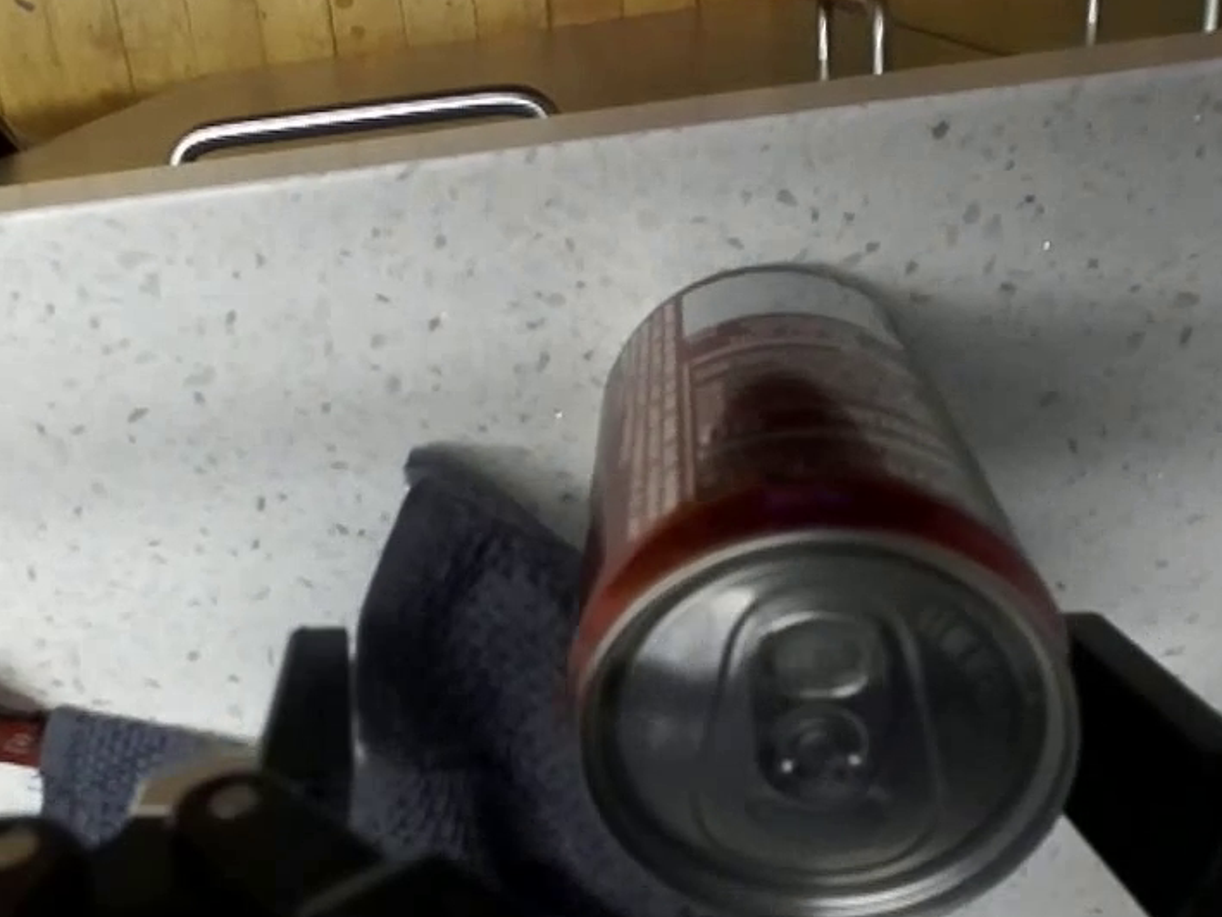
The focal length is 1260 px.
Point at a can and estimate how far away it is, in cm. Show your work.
Position in the image: (821, 652)
Edges: (575, 640), (1028, 562)
Size in pixels = √((1028 - 575)² + (640 - 562)²) = 460 px
True size ≈ 4.7 cm
Depth = focal length × true size / size in pixels = 1260 × 4.7 / 460 = 12.9 cm
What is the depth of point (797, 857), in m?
0.139
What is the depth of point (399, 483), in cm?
24.2
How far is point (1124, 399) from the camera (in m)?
0.226
